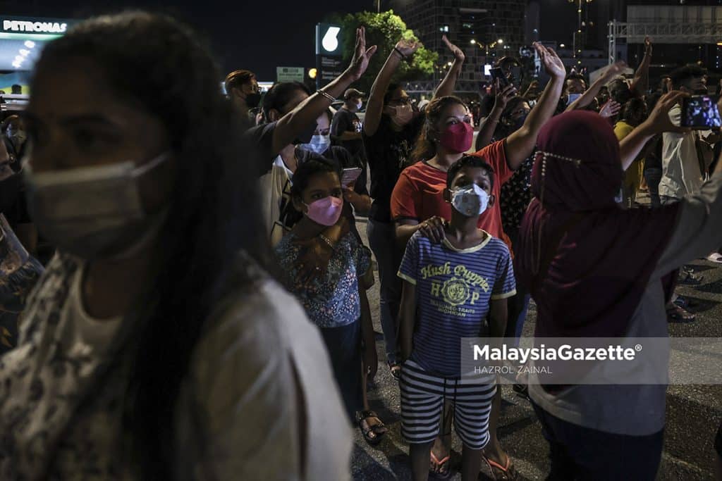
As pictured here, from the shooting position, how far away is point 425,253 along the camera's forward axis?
10.6 feet

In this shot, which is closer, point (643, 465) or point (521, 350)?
point (643, 465)

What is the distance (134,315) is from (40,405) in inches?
9.3

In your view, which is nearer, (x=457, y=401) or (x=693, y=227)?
(x=693, y=227)

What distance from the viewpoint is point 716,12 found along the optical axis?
134 feet

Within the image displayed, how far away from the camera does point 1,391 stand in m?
1.28

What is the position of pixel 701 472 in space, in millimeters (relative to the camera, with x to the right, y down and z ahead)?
(1806, 1233, 3572)

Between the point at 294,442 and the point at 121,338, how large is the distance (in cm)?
37

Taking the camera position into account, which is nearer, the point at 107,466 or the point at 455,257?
the point at 107,466

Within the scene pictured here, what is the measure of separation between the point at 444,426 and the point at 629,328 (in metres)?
1.53

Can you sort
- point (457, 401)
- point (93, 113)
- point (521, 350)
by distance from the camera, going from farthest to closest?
point (521, 350), point (457, 401), point (93, 113)

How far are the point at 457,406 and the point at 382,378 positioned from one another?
1.67m

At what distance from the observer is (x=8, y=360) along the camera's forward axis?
1.33 metres

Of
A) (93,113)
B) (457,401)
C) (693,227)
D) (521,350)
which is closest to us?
(93,113)

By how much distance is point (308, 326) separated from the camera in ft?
3.57

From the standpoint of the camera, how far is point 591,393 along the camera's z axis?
2307 mm

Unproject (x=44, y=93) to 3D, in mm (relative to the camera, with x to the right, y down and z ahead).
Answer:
(-513, -239, 1093)

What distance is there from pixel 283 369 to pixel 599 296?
156cm

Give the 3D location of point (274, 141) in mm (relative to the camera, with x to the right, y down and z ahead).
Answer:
(-416, -476, 3250)

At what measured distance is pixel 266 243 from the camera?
124 centimetres

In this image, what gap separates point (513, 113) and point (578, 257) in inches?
151

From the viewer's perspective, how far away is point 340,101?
10.2 m

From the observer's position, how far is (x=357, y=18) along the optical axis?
62.8 metres
